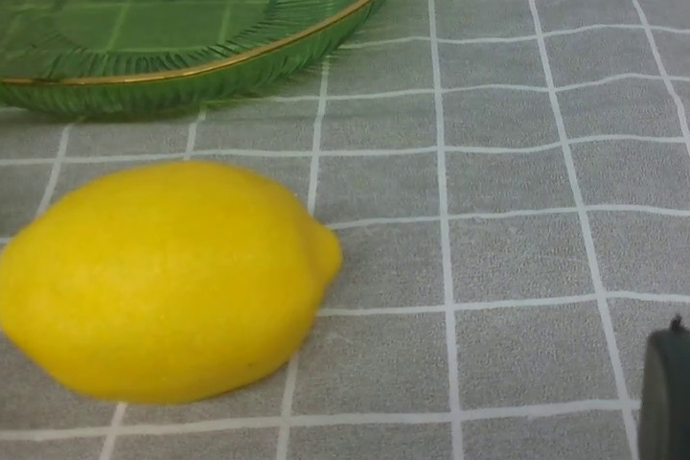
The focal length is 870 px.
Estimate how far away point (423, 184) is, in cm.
31.4
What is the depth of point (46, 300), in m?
0.22
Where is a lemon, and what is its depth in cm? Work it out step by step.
Pixel: (166, 275)
Edge pixels: (167, 162), (167, 402)
Size in pixels = 402 - 162 = 240 px
Physical size ≈ 6.4 cm
Depth = focal length × physical size / size in pixels = 870 × 6.4 / 240 = 23.2 cm
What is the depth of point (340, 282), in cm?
28.0
